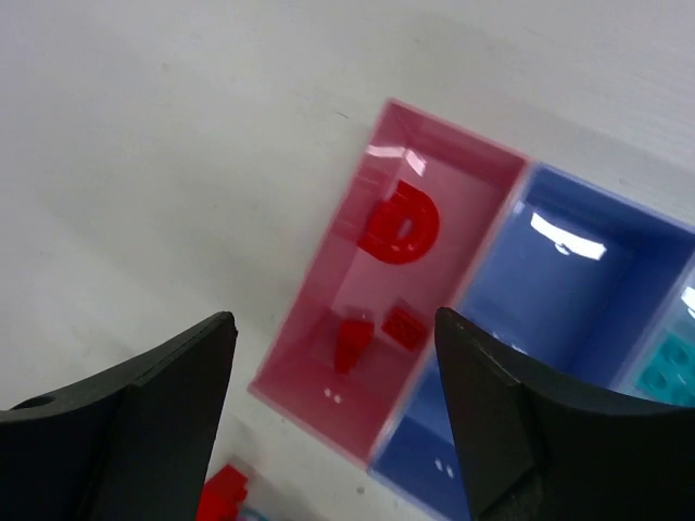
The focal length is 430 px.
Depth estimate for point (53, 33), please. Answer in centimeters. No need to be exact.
36
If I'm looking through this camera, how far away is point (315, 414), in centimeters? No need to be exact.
23
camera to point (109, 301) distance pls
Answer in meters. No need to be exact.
0.35
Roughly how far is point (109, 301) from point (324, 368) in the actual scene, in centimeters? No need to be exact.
19
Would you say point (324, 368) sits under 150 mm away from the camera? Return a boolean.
False
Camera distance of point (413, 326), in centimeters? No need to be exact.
26
